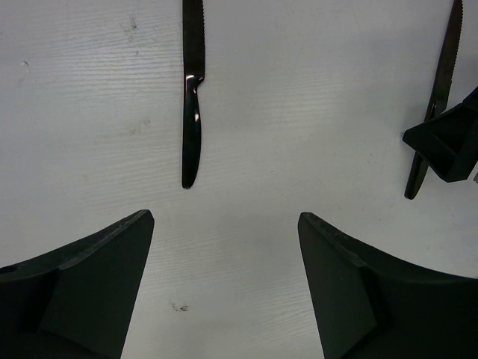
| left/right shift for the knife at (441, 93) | 222 millimeters to the right |
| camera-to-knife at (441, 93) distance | 306 millimeters |
